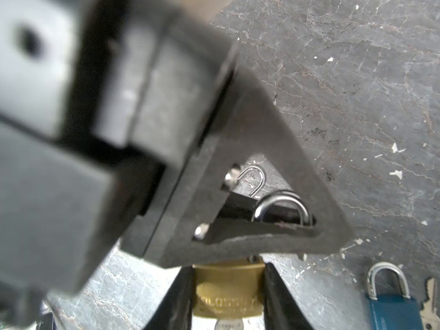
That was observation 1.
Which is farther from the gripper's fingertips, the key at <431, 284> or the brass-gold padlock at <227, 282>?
the key

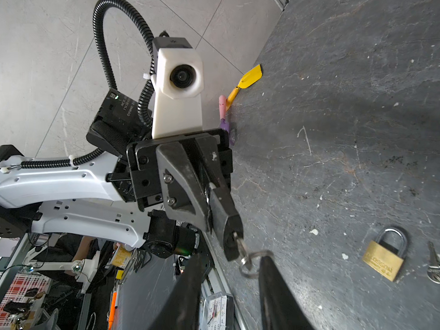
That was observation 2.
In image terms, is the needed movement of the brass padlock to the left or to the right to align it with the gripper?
left

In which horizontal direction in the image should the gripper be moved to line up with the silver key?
right

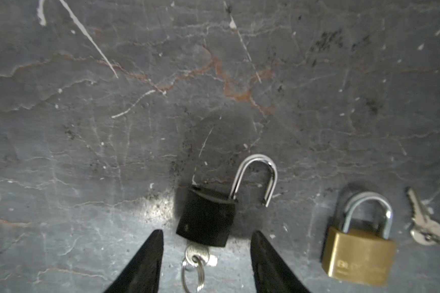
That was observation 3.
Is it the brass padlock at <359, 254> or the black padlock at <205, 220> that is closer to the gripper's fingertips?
the black padlock

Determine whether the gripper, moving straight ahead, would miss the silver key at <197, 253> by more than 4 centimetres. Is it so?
nope

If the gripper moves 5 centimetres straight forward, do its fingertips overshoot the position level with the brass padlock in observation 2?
nope

